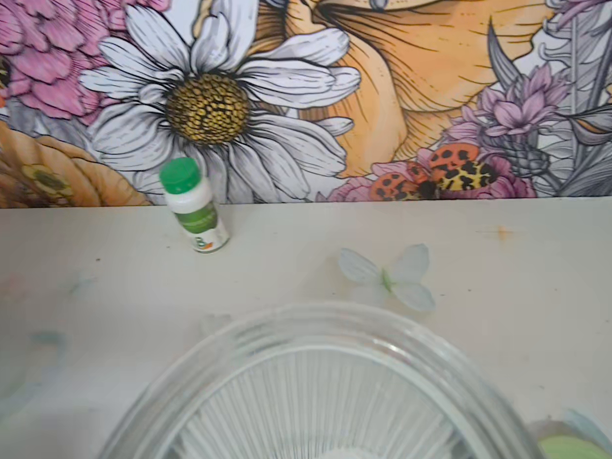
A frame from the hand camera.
Operator: Okay, the point at column 113, row 153 versus the point at column 552, row 106: which one's closer to the camera?
Robot: The point at column 552, row 106 is the nearer one.
Operator: Tell me how far it is between the point at column 40, row 46 and the point at column 188, row 178. Roughly is fine.
Robot: Somewhere around 0.19 m.
Operator: how far is the point at column 47, row 46 from the point at column 113, row 153 in real life
Roughly is fine.
Robot: I'd say 0.12 m.
Operator: If you stretched a string from the point at column 381, row 264 straight to the point at column 330, row 282, how long would it be? Roughly is fine.
Robot: They're about 0.06 m apart.
Operator: Less than 0.48 m from the camera: is that where the point at column 188, row 178 is?
Robot: Yes
Operator: How far away from the viewer does the point at column 381, row 264 sit? Roughly is fine.
Robot: I'd estimate 0.37 m.
Operator: What distance separates the point at column 330, row 282 from the camera? Roughly is fine.
Robot: It's roughly 0.36 m from the lens.
